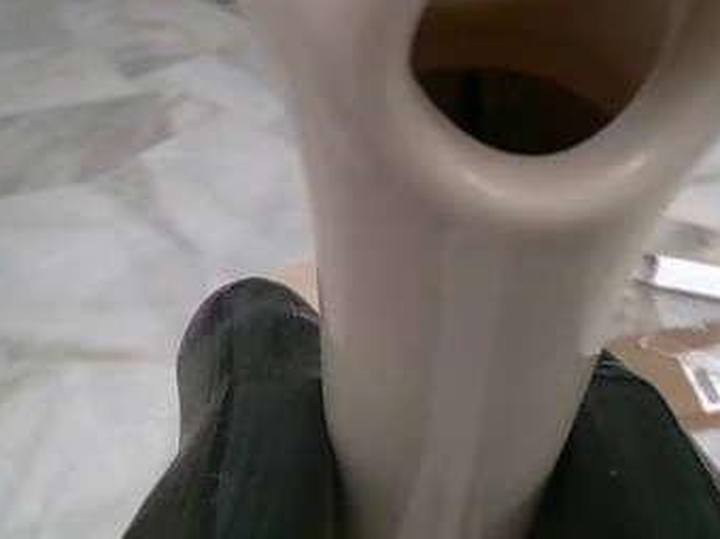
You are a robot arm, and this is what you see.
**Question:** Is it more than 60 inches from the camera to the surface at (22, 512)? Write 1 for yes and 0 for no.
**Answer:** 0

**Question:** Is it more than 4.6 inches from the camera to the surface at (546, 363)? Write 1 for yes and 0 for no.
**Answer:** 0

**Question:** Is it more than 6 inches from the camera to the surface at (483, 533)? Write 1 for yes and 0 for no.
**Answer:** 0

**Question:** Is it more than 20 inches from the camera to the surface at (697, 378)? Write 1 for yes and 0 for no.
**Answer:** 1

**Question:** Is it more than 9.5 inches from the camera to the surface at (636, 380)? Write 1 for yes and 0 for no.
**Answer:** 0

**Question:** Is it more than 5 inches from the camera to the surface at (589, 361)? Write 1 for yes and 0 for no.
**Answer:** 0

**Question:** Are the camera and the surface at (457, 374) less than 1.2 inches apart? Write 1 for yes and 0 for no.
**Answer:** 0

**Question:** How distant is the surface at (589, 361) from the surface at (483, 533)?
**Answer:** Approx. 0.8 inches.

